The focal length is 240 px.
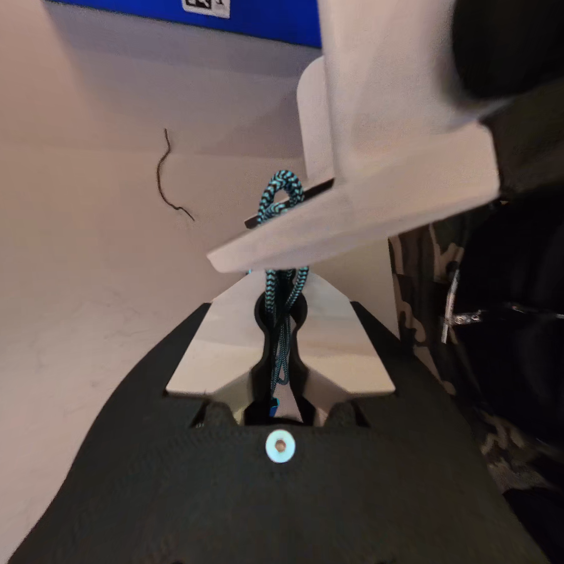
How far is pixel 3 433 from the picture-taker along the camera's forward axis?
18.9cm

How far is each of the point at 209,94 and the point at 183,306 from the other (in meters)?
0.209

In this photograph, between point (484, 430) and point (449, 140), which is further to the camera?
point (484, 430)

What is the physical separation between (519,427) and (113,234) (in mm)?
517

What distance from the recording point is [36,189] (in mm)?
196

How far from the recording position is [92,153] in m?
0.207

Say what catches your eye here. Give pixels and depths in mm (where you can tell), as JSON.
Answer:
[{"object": "table", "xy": [76, 244], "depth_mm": 203}, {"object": "blue bin", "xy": [259, 18], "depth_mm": 225}, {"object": "dark loose thread", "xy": [159, 174]}]

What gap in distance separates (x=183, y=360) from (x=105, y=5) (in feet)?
1.047

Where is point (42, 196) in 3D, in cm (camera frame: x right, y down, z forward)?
(-19.9, -7.1, 19.7)

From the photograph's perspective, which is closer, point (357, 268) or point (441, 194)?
point (441, 194)

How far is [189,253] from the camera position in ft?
0.746

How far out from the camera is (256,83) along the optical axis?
245 mm

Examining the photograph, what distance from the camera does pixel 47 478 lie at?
197 mm

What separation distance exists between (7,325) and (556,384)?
0.494 m

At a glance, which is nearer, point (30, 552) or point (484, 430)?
point (30, 552)

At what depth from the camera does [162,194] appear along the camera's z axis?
0.220 m

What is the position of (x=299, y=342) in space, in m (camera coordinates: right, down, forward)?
(0.006, 0.020, 0.077)

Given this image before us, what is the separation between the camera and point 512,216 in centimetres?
28.6
